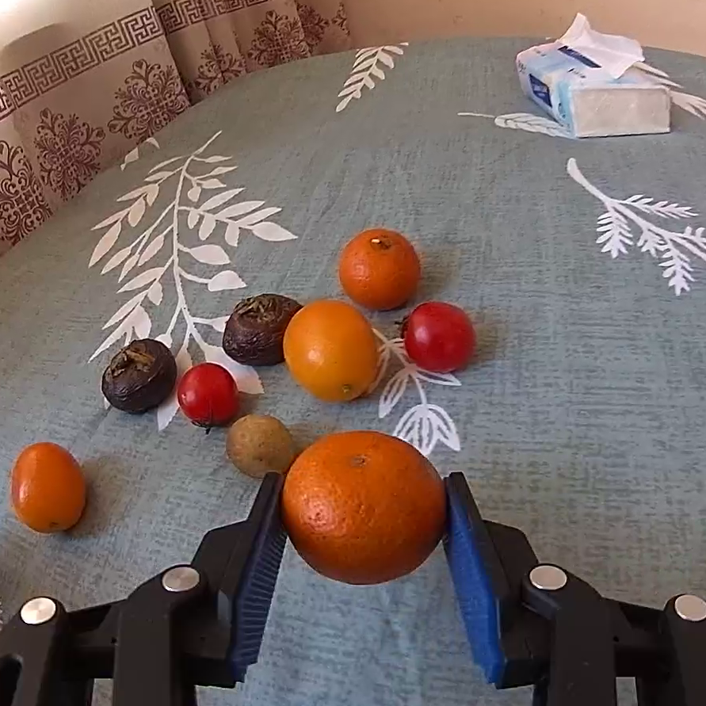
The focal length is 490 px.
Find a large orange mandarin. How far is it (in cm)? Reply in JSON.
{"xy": [363, 502], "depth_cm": 10.3}
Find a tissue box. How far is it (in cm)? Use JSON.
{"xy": [574, 91], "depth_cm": 28.8}
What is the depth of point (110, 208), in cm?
39.4
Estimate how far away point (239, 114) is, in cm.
50.2
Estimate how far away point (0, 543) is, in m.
0.18
